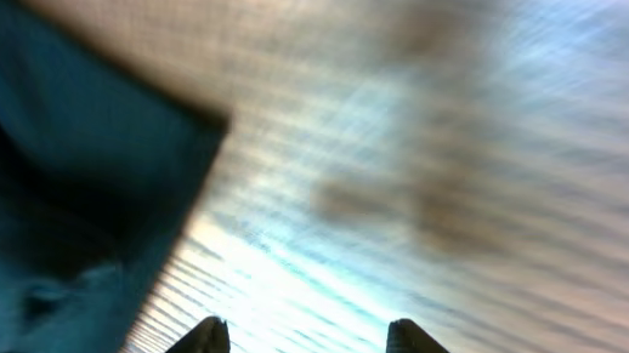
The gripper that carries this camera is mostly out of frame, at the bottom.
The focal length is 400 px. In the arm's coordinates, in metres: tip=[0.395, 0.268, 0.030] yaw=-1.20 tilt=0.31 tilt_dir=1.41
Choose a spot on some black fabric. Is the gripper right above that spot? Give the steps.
Black fabric: pixel (68, 158)
Spot straight below the gripper: (333, 277)
Offset right in the picture ≈ -0.097 m
Offset up in the picture ≈ 0.033 m
Picture right, in the arm's axes = (cos(yaw), sin(yaw)) = (cos(-1.20), sin(-1.20)) = (0.362, -0.932)
Picture up, in the arm's axes = (-sin(yaw), cos(yaw)) = (0.932, 0.362)
Move = offset right × picture right + offset up × picture up = -0.097 × (0.362, -0.932) + 0.033 × (0.932, 0.362) = (-0.004, 0.102) m
Goal = tip + move = (0.395, 0.268) + (-0.004, 0.102) = (0.391, 0.370) m
Length of the move = √((-0.004)² + 0.102²) = 0.102 m
Lined up (within 0.02 m)? 0.102 ≥ 0.02, so no
